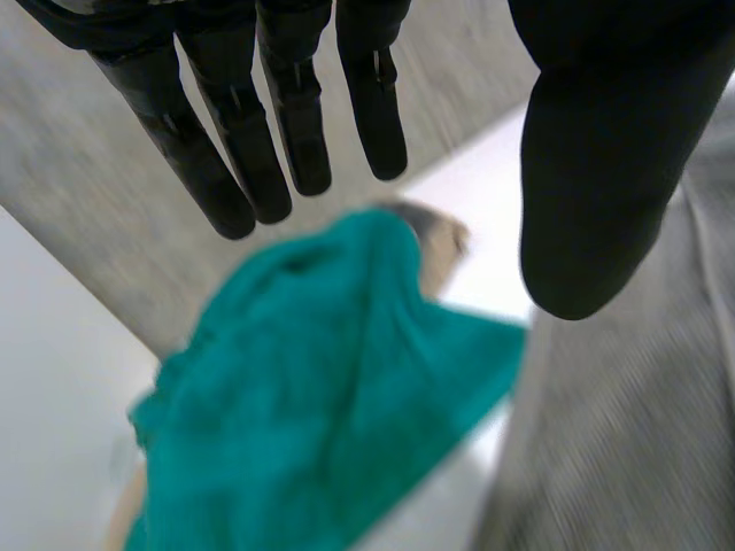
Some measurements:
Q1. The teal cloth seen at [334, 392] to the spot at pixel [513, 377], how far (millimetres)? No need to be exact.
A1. 128mm

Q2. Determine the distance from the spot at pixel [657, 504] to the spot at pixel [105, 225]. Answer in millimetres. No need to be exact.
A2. 669mm

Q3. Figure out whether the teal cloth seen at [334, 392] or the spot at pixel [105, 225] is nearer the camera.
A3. the teal cloth seen at [334, 392]

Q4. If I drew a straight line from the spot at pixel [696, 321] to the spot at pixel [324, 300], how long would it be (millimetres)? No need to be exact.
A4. 256mm

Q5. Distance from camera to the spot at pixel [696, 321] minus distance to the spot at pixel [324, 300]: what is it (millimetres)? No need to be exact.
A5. -74mm

